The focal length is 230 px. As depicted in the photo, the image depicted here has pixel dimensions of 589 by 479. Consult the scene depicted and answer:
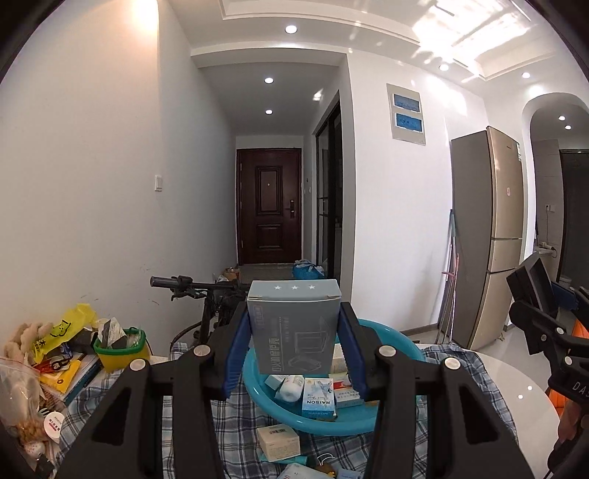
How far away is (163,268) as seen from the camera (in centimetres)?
124.4

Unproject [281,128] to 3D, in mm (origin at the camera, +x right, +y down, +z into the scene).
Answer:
(-230, -2081, 3511)

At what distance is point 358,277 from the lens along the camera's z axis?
5.332 feet

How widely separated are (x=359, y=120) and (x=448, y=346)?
1.514 metres

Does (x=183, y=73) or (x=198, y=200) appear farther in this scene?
(x=198, y=200)

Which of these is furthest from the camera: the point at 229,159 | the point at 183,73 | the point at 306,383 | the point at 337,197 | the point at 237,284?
the point at 229,159

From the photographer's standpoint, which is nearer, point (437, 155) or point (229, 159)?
point (437, 155)

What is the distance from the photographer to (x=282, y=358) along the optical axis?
0.120 meters

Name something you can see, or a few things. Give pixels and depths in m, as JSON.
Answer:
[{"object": "grey box", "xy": [293, 328], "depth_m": 0.112}, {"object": "blue bowl", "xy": [331, 424], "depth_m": 0.232}]

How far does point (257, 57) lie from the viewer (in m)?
1.366

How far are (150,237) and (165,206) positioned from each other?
10.85 inches

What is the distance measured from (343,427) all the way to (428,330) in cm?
205.7

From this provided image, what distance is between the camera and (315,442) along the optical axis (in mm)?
269

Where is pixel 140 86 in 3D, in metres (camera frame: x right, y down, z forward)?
(-0.775, -0.817, 0.716)

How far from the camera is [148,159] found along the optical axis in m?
0.979

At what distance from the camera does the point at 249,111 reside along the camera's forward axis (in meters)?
2.713

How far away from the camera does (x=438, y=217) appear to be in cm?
159.1

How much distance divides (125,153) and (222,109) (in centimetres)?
229.5
